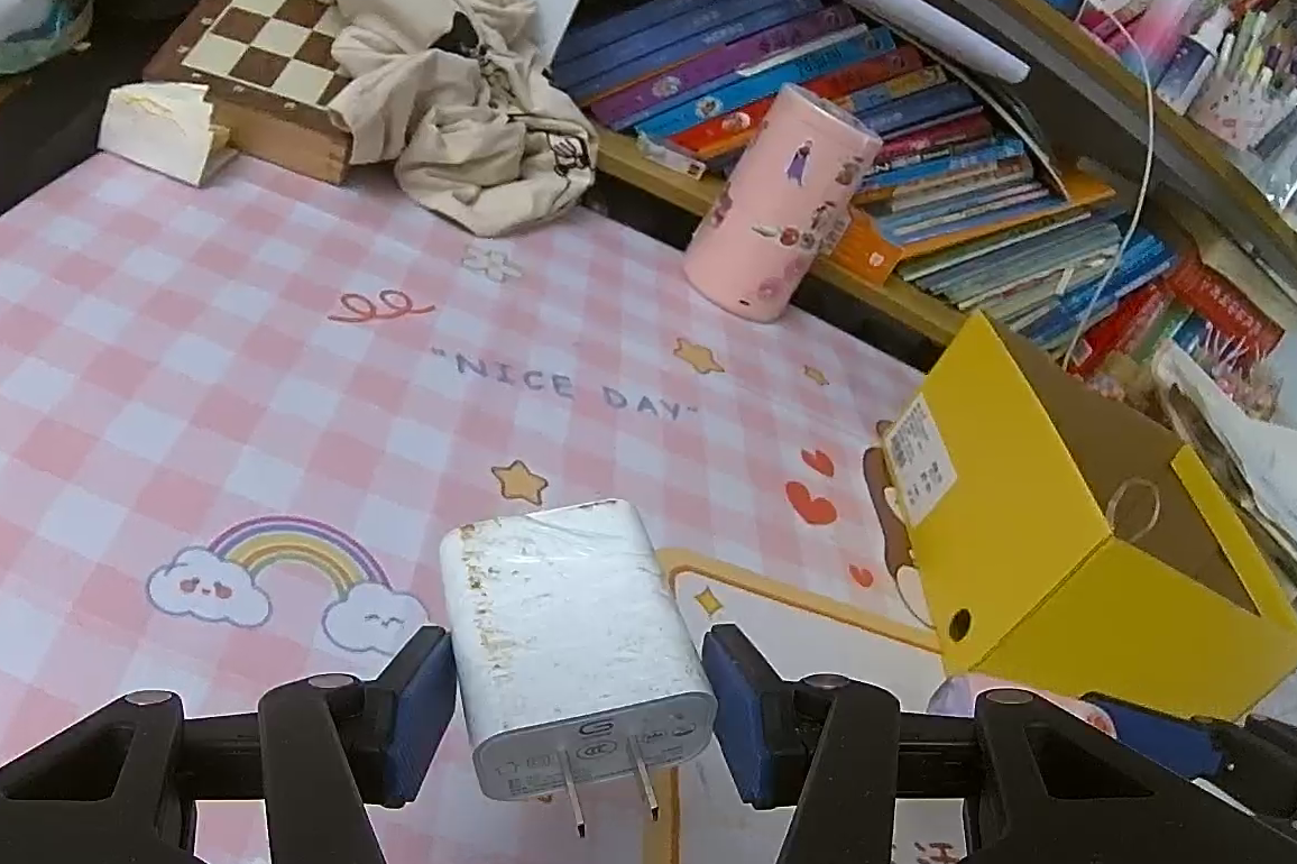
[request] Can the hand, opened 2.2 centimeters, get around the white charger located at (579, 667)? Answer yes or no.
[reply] no
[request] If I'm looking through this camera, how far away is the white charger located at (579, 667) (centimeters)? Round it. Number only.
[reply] 13
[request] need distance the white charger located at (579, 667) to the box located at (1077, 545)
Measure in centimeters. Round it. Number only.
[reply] 30
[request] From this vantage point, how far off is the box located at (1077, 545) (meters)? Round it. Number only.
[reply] 0.33
